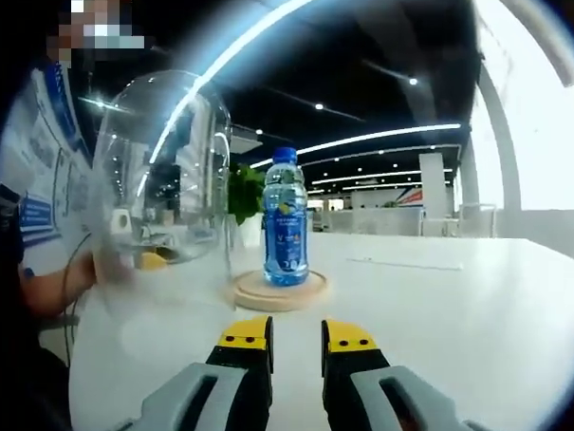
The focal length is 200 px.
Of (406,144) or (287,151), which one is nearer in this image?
(287,151)

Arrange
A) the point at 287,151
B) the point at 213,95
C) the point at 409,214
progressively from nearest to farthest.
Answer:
the point at 213,95, the point at 287,151, the point at 409,214

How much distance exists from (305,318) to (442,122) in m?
4.403

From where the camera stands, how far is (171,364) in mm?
113

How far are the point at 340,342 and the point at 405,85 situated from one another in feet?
11.220

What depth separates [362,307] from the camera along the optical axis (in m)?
0.228

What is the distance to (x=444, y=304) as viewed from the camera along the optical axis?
7.27 inches

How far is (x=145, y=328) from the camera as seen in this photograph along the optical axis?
0.514 ft

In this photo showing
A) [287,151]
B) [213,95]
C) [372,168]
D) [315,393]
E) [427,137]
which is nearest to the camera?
[315,393]

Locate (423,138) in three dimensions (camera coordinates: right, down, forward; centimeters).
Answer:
(300.7, -176.1, 347.9)

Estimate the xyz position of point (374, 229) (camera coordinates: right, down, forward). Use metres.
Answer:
(0.524, 0.081, 1.128)

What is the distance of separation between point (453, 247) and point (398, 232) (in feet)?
1.640

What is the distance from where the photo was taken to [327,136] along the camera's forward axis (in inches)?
156.73

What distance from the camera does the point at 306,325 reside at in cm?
19.7

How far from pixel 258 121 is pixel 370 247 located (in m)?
3.534

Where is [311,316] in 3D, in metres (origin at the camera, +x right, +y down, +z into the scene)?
(0.028, 0.121, 0.217)

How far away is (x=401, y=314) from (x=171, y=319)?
0.279m

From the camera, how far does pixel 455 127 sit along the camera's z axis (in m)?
2.753

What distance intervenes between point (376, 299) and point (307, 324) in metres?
0.112

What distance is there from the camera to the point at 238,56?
6.319 ft

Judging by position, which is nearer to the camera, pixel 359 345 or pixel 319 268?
pixel 359 345

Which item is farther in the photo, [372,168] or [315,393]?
[372,168]

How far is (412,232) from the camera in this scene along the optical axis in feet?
3.108
